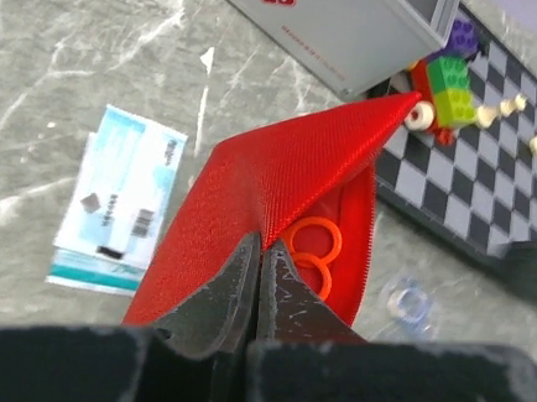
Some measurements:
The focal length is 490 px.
**Question:** Which is the more faraway one, the red pouch or the green box at (448, 72)?
[A] the red pouch [B] the green box
**Answer:** B

**Question:** Exceeds 0.02 meters in width: the green box at (448, 72)?
[A] Yes [B] No
**Answer:** A

**Question:** What's the as-the-crow-flies distance from the green box at (448, 72) to the red pouch at (288, 171)?
[A] 0.61 meters [B] 0.35 meters
**Answer:** B

